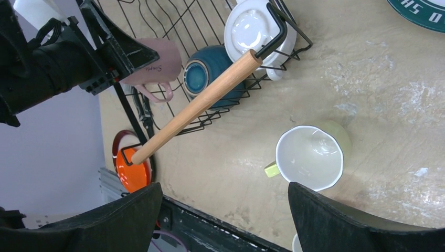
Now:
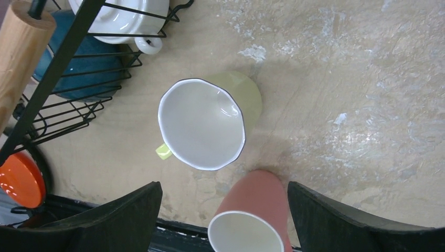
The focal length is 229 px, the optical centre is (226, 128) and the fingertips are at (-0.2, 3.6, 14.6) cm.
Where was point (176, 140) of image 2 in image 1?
[284, 165]
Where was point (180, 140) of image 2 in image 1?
[287, 165]
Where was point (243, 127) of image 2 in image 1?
[341, 164]
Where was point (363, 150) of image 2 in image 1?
[443, 204]
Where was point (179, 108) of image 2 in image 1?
[291, 142]
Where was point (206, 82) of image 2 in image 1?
[319, 129]
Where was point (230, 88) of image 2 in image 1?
[334, 135]
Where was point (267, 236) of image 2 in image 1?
out of view
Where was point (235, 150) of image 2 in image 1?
[332, 180]
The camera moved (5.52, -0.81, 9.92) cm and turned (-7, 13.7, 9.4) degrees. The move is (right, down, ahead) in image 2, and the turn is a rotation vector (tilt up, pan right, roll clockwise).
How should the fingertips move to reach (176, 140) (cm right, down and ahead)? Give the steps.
In image 1: (284, 165)
Lens distortion: small
Without the rotation = (284, 165) rotated by (7, -13.7, -9.4) degrees = (231, 131)
Parallax in x = 231 - 176 = 55 px
Pixels from centre = 231 - 226 = 5 px
Depth = (focal length × move right - pixels from centre × move ahead) / parallax = (229 × 5.52 - 5 × 9.92) / 55 = (1264.08 - 49.6) / 55 = 1214.48 / 55 = 22.1 cm
Right of the camera = (x - centre x) × depth / focal length = (176 - 226) × 22.1 / 229 = -4.8 cm
Down from the camera = (y - centre y) × depth / focal length = (140 - 128) × 22.1 / 229 = 1.2 cm
From the fingertips = (right, down, depth) - fingertips = (-4.8, 1.2, 22.1) - (-0.2, 3.6, 14.6) = (-4.6, -2.4, 7.5) cm
Is that point where the fingertips would close? no
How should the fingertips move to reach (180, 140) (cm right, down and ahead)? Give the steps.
In image 1: (287, 165)
Lens distortion: small
Without the rotation = (287, 165) rotated by (7, -13.7, -9.4) degrees = (233, 130)
Parallax in x = 233 - 180 = 53 px
Pixels from centre = 233 - 226 = 7 px
Depth = (focal length × move right - pixels from centre × move ahead) / parallax = (229 × 5.52 - 7 × 9.92) / 53 = (1264.08 - 69.44) / 53 = 1194.64 / 53 = 22.5 cm
Right of the camera = (x - centre x) × depth / focal length = (180 - 226) × 22.5 / 229 = -4.5 cm
Down from the camera = (y - centre y) × depth / focal length = (140 - 128) × 22.5 / 229 = 1.2 cm
From the fingertips = (right, down, depth) - fingertips = (-4.5, 1.2, 22.5) - (-0.2, 3.6, 14.6) = (-4.3, -2.4, 7.9) cm
Is that point where the fingertips would close? no
